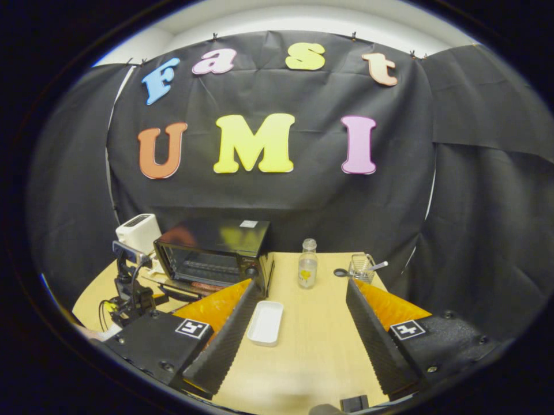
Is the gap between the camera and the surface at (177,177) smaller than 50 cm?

no

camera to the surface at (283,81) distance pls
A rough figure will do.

69 cm

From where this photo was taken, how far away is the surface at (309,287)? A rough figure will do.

54 cm

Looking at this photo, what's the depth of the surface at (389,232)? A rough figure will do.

81 cm

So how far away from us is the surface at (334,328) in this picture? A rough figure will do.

37 cm

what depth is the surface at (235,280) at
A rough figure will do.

53 cm

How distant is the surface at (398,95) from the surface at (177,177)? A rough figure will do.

121 cm

